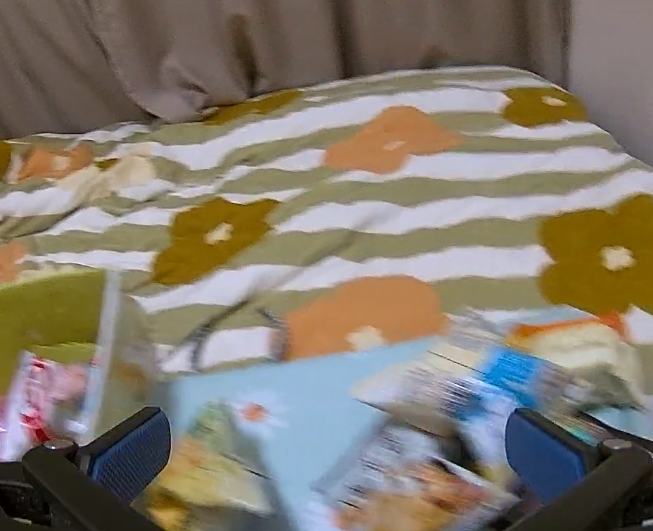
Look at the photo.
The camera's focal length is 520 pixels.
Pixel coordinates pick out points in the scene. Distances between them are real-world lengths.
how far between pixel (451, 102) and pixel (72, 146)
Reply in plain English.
The distance is about 99.2 centimetres.
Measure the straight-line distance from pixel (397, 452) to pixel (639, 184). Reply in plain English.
About 73.5 centimetres.
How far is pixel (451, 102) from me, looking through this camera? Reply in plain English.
Close to 112.9 centimetres.
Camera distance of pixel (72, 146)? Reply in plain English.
Somewhere near 129.3 centimetres.
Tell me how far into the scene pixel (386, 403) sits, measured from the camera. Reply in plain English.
32.8 centimetres, roughly.
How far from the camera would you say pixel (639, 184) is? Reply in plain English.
Somewhere near 79.5 centimetres.
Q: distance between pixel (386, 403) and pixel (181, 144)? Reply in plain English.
That's roughly 101.7 centimetres.
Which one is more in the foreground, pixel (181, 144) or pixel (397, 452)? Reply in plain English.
Pixel (397, 452) is nearer.
